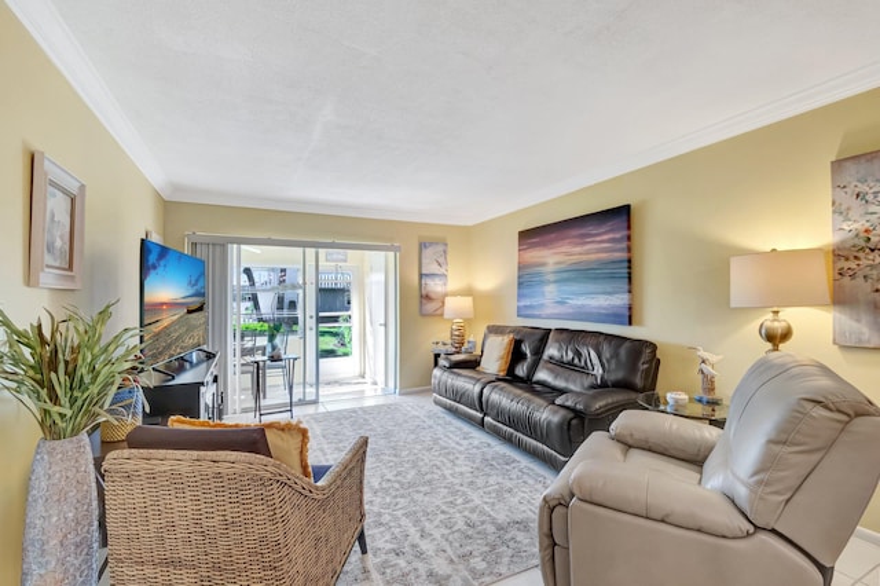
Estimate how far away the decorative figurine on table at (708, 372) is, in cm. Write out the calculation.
Edge pixels: (706, 351), (706, 404)
Physical size ≈ 33.9 cm
Size in the image = 404 - 351 = 53 px
Focal length ≈ 410 px
Distance = focal length · physical size / size in the image = 410 · 33.9 / 53 = 262.2 cm
